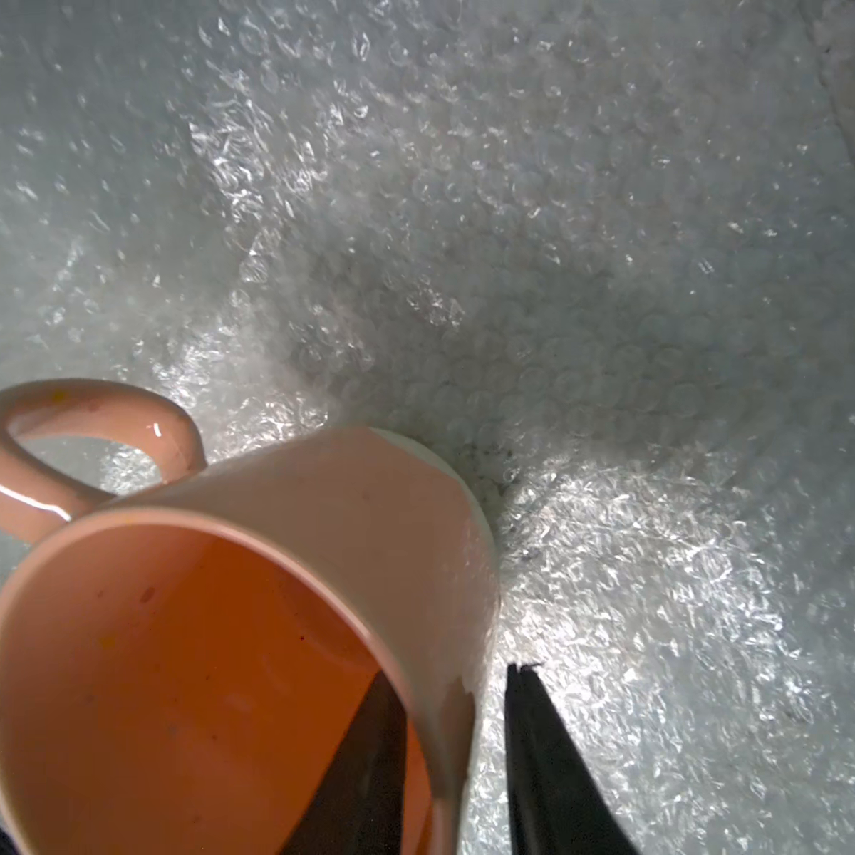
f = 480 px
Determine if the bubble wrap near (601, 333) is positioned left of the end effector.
no
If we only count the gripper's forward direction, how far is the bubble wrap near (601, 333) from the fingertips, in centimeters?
8 centimeters
